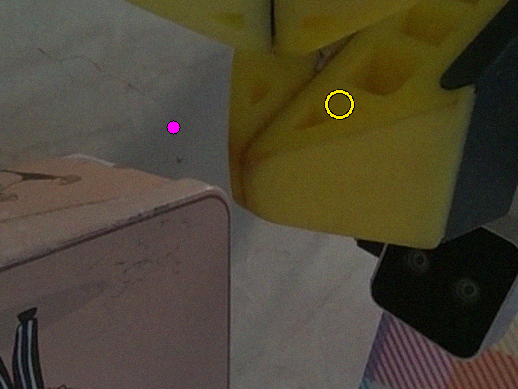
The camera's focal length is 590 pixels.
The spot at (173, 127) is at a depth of 0.331 m.
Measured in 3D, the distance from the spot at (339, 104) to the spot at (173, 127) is 0.241 m.
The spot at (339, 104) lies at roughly 0.098 m from the camera.
